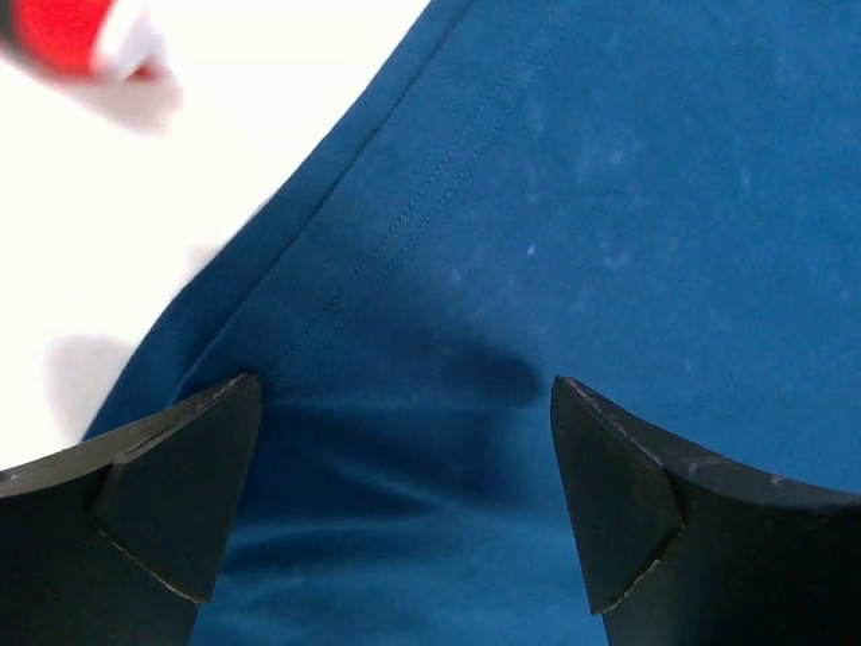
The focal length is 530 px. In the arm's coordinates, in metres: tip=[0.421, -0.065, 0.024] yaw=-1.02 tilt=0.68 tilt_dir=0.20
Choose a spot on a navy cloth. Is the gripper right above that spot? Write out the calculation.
Navy cloth: at (606, 194)
Spot straight below the gripper: (397, 381)
Gap right in the image ~ 0.062 m
Gap up in the image ~ 0.052 m
Image right, in the arm's axes = (cos(yaw), sin(yaw)) = (cos(-1.02), sin(-1.02)) = (0.523, -0.852)
Image up, in the arm's axes = (-sin(yaw), cos(yaw)) = (0.852, 0.523)
Move = gap right * image right + gap up * image up = 0.062 * (0.523, -0.852) + 0.052 * (0.852, 0.523) = (0.077, -0.026) m
Target = tip + move = (0.421, -0.065) + (0.077, -0.026) = (0.498, -0.091) m
Distance to move = sqrt(0.077**2 + (-0.026)**2) = 0.081 m
Lined up (within 0.02 m)? 0.081 >= 0.02, so no
